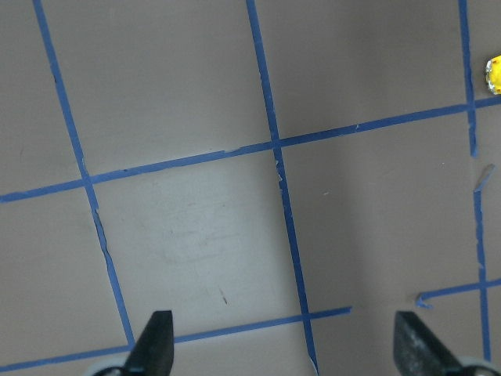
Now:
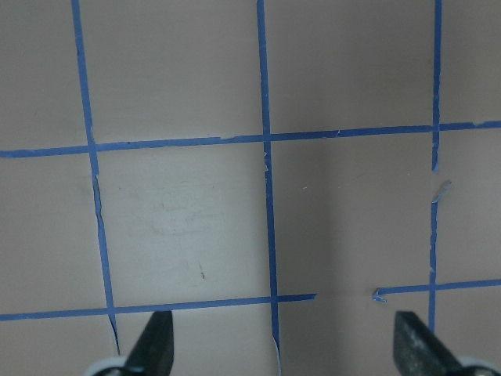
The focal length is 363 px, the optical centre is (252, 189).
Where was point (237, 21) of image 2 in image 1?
[225, 16]
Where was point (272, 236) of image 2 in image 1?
[296, 251]
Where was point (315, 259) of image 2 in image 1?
[347, 270]
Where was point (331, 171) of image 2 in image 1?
[353, 172]
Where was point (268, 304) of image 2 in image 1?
[300, 322]
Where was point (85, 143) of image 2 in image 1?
[79, 177]
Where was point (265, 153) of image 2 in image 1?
[277, 162]
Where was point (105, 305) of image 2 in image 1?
[126, 343]
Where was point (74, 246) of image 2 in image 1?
[85, 286]
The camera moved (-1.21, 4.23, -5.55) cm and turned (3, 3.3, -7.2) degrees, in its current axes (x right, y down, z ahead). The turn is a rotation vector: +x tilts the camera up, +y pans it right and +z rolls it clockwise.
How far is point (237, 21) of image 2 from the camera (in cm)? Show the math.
Match in image 1: (225, 16)
Lens distortion: small
Corrected for the turn = (225, 16) rotated by (-3, -3.3, 7.2) degrees = (225, 35)
Shift in y = 35 - 21 = 14 px
Pixels from centre = 35 - 189 = -154 px
Depth = (focal length * move down - pixels from centre * move ahead) / shift = (363 * 4.23 - (-154) * (-5.55)) / 14 = (1535.49 - 854.7) / 14 = 680.79 / 14 = 48.6 cm
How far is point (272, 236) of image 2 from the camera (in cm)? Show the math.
Match in image 1: (296, 251)
Lens distortion: small
Corrected for the turn = (296, 251) rotated by (-3, -3.3, 7.2) degrees = (266, 274)
Shift in y = 274 - 236 = 38 px
Pixels from centre = 274 - 189 = 85 px
Depth = (focal length * move down - pixels from centre * move ahead) / shift = (363 * 4.23 - 85 * (-5.55)) / 38 = (1535.49 - (-471.75)) / 38 = 2007.24 / 38 = 52.8 cm
